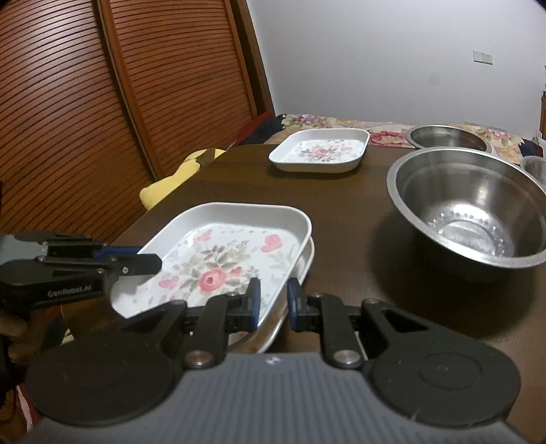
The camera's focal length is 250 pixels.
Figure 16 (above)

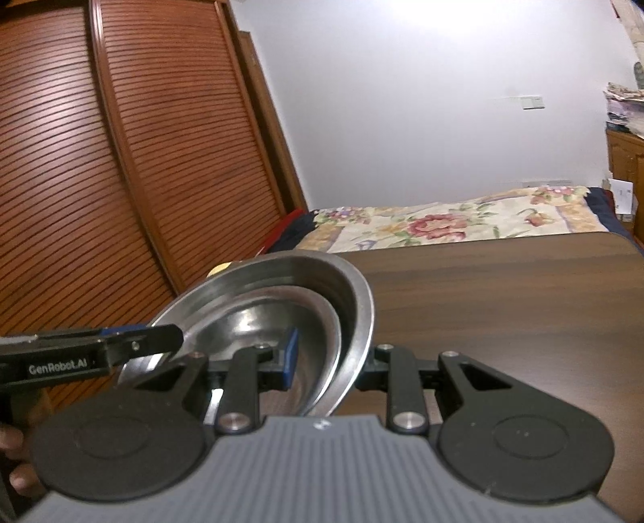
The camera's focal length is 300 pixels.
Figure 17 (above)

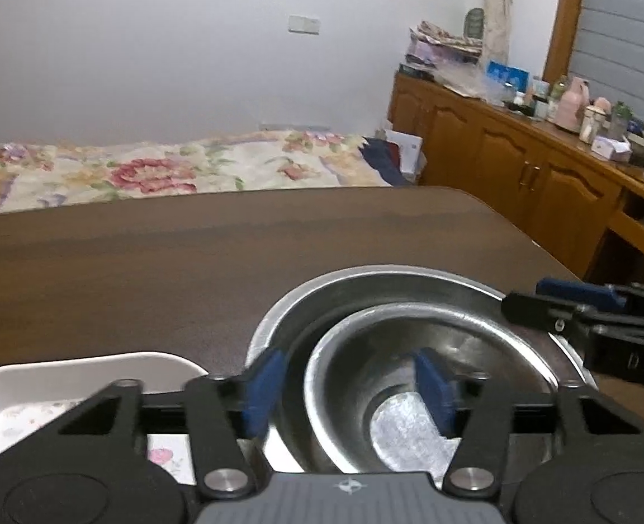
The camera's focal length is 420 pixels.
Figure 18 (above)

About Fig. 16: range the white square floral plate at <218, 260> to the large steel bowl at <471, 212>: 9.7 inches
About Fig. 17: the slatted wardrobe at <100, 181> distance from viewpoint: 27.4 inches
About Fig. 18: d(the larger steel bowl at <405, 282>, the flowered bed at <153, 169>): 42.8 inches
